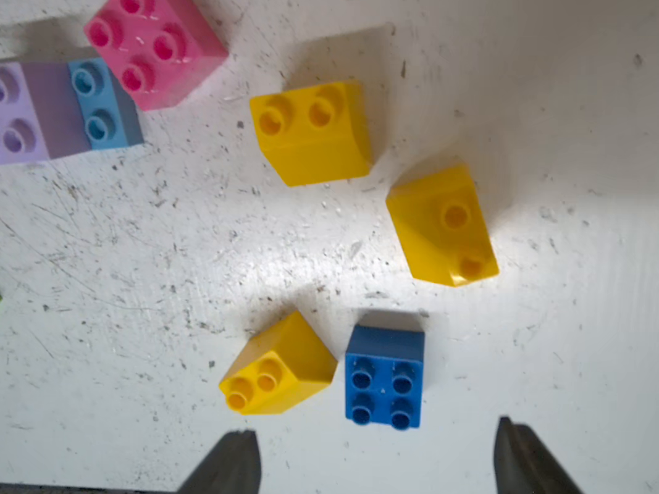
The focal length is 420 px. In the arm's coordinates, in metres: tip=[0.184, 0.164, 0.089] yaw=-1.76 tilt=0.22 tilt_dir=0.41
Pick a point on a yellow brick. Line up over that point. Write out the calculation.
Yellow brick: at (308, 124)
Where the gripper would land: (395, 290)
Error right in the image ~ -0.026 m
Error up in the image ~ 0.066 m
Image right, in the arm's axes = (cos(yaw), sin(yaw)) = (cos(-1.76), sin(-1.76)) = (-0.188, -0.982)
Image up, in the arm's axes = (-sin(yaw), cos(yaw)) = (0.982, -0.188)
Move = error right * image right + error up * image up = -0.026 * (-0.188, -0.982) + 0.066 * (0.982, -0.188) = (0.070, 0.013) m
Target = tip + move = (0.184, 0.164) + (0.070, 0.013) = (0.254, 0.177) m
Length of the move = sqrt(0.070**2 + 0.013**2) = 0.071 m
Lined up before the move (within 0.02 m)? 0.071 >= 0.02, so no
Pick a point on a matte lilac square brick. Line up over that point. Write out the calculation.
Matte lilac square brick: at (16, 103)
Where the gripper would land: (395, 290)
Error right in the image ~ -0.132 m
Error up in the image ~ 0.071 m
Image right, in the arm's axes = (cos(yaw), sin(yaw)) = (cos(-1.76), sin(-1.76)) = (-0.188, -0.982)
Image up, in the arm's axes = (-sin(yaw), cos(yaw)) = (0.982, -0.188)
Move = error right * image right + error up * image up = -0.132 * (-0.188, -0.982) + 0.071 * (0.982, -0.188) = (0.095, 0.116) m
Target = tip + move = (0.184, 0.164) + (0.095, 0.116) = (0.279, 0.280) m
Length of the move = sqrt(0.095**2 + 0.116**2) = 0.150 m
Lined up before the move (within 0.02 m)? 0.150 >= 0.02, so no
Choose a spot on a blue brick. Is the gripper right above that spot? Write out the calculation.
Blue brick: at (382, 360)
Where the gripper would land: (395, 290)
Error right in the image ~ -0.003 m
Error up in the image ~ -0.021 m
Image right, in the arm's axes = (cos(yaw), sin(yaw)) = (cos(-1.76), sin(-1.76)) = (-0.188, -0.982)
Image up, in the arm's axes = (-sin(yaw), cos(yaw)) = (0.982, -0.188)
Move = error right * image right + error up * image up = -0.003 * (-0.188, -0.982) + (-0.021) * (0.982, -0.188) = (-0.020, 0.007) m
Target = tip + move = (0.184, 0.164) + (-0.020, 0.007) = (0.164, 0.171) m
Length of the move = sqrt((-0.020)**2 + 0.007**2) = 0.021 m
Lined up (within 0.02 m)? 0.021 >= 0.02, so no
